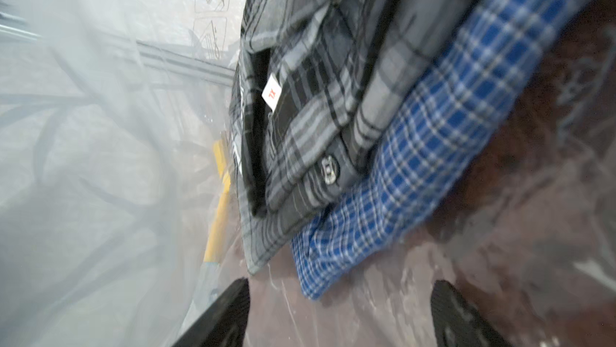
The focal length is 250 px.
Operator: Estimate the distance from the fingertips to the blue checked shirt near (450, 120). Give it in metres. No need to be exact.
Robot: That's about 0.07 m.
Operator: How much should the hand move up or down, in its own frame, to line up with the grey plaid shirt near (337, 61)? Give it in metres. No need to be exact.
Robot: You'd move 0.07 m up.
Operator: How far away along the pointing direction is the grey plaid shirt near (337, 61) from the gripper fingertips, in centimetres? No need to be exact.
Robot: Something like 5 cm.
